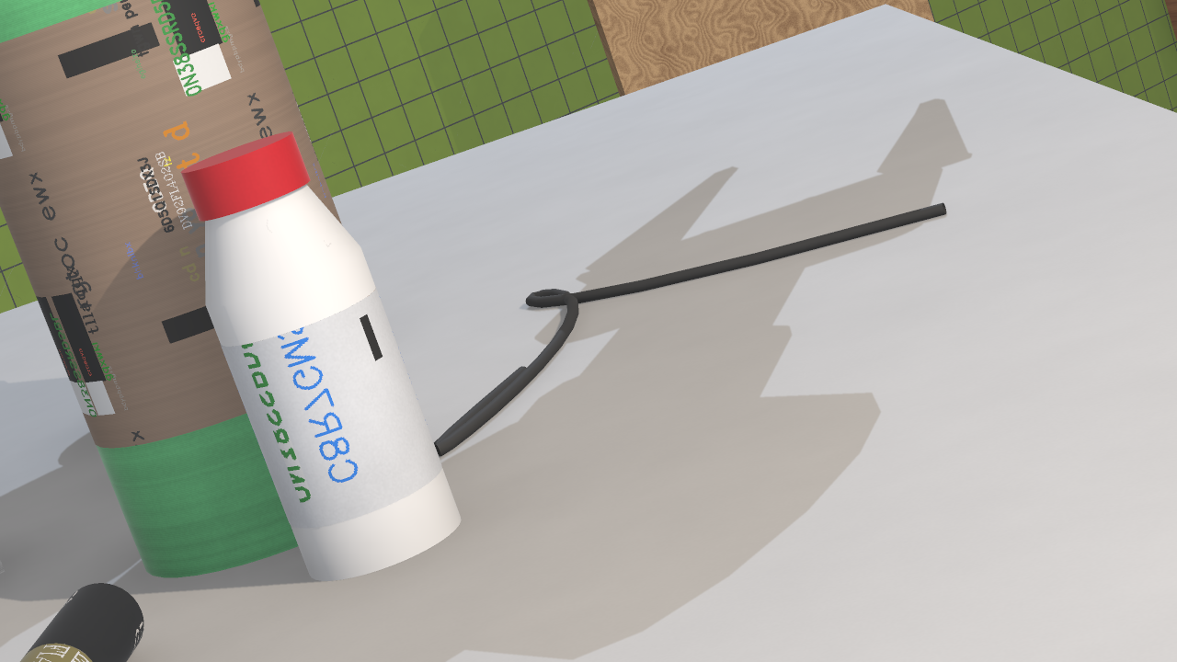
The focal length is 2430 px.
For the spot at (344, 83) and the spot at (105, 443), which is farther from the camera?
A: the spot at (344, 83)
B: the spot at (105, 443)
Answer: A
What's the distance from my viewpoint to the bottle near (316, 365)?
A: 36.7 centimeters
B: 100.3 centimeters
C: 60.7 centimeters
D: 22.2 centimeters
Answer: C
is the spot at (1053, 283) behind the spot at (997, 410) depth-wise
A: Yes
B: No
Answer: A
Distance of the spot at (1082, 383) from the lens?
A: 56.8 centimeters
B: 103.7 centimeters
C: 17.0 centimeters
D: 31.1 centimeters
Answer: A
How far is it from the spot at (105, 443) over to the bottle near (316, 365)?
A: 10.2 centimeters
B: 20.5 centimeters
C: 14.5 centimeters
D: 29.0 centimeters
Answer: A
What's the distance to the spot at (424, 545) from the camera position?
A: 114.4 centimeters
B: 210.7 centimeters
C: 62.1 centimeters
Answer: C
